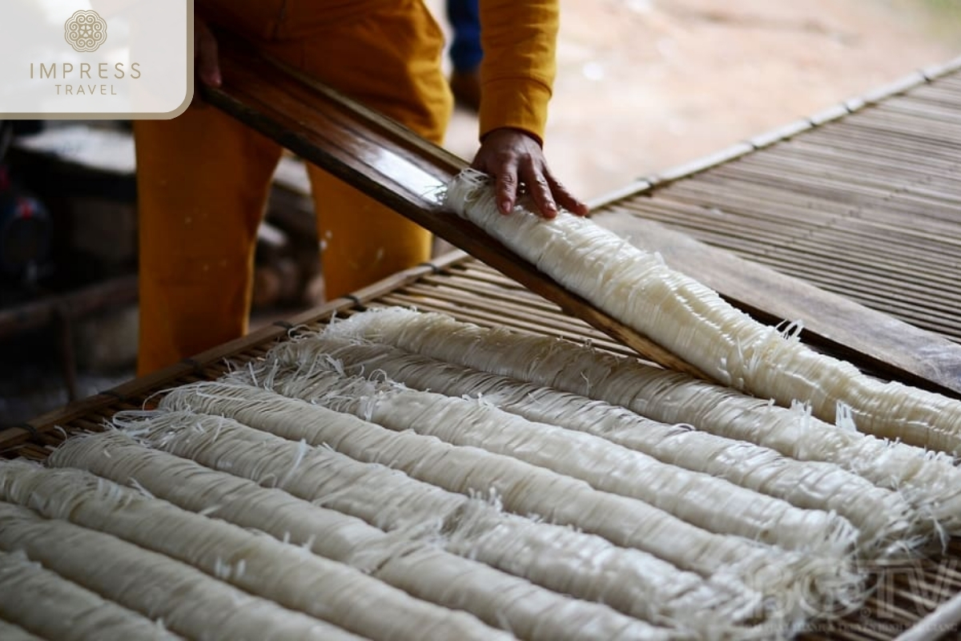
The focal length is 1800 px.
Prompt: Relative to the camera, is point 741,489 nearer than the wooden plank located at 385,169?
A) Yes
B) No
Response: A) Yes

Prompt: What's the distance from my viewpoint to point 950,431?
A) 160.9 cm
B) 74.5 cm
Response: A) 160.9 cm

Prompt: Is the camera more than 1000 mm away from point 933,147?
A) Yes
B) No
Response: A) Yes

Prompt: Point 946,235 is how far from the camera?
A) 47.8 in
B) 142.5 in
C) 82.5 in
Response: C) 82.5 in

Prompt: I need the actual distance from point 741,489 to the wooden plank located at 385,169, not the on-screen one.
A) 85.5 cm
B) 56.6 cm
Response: B) 56.6 cm

